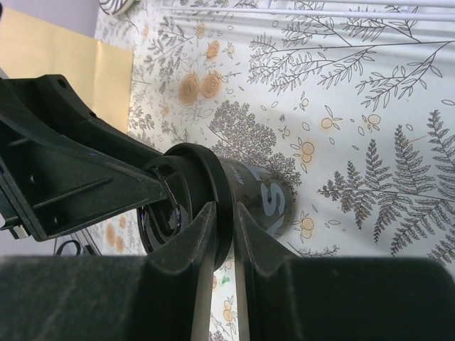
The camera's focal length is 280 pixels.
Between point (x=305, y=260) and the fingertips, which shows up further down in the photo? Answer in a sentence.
In the photo, point (x=305, y=260) appears further down.
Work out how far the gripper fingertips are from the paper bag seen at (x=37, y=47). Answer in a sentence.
The gap from the gripper tips to the paper bag is around 14.5 inches.
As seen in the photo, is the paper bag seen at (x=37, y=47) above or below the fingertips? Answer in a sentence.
The paper bag seen at (x=37, y=47) appears above the fingertips in the photo.
